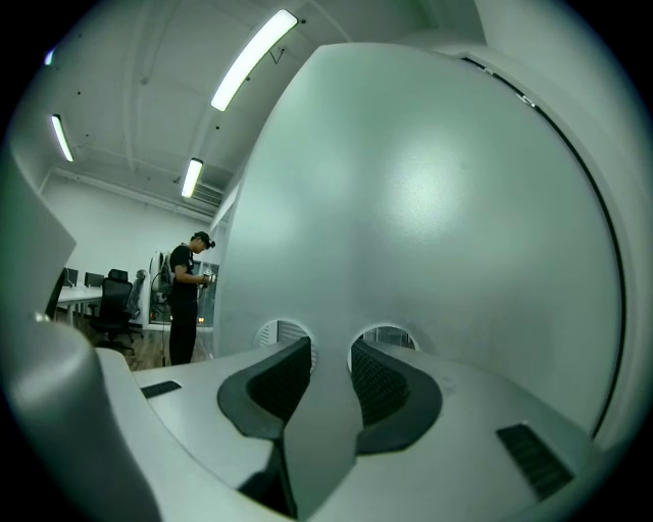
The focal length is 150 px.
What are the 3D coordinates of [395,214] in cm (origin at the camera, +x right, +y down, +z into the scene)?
(5.9, -4.0, 12.5)

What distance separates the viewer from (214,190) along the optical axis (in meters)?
2.89

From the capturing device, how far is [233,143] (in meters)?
2.17

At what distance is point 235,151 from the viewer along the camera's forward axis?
2.35m

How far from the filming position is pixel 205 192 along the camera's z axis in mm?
2839

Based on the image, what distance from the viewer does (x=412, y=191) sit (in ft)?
0.40

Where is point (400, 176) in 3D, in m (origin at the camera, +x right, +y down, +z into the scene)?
(0.069, -0.079, 0.128)

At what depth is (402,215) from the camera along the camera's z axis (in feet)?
0.41

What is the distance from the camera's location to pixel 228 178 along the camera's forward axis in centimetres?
294.2

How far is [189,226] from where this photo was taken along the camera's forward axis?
3.07 meters

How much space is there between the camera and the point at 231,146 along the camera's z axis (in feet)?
7.29
